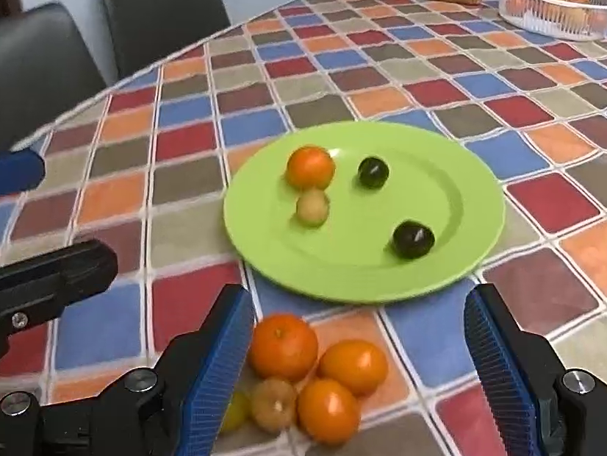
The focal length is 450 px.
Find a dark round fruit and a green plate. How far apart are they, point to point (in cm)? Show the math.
Dark round fruit: pixel (411, 239), depth ≈ 30.6 cm
Green plate: pixel (439, 185), depth ≈ 38.7 cm
Gap across the image ≈ 4.8 cm
Depth gap = 38.7 − 30.6 = 8.1 cm
Distance = √(gap across the image² + depth gap²) = √(4.8² + 8.1²) = 9.4 cm
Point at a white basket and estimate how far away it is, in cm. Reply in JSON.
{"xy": [537, 13], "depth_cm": 78.7}
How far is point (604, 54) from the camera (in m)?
0.715
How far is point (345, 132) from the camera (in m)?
0.439
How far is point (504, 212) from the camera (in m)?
0.332
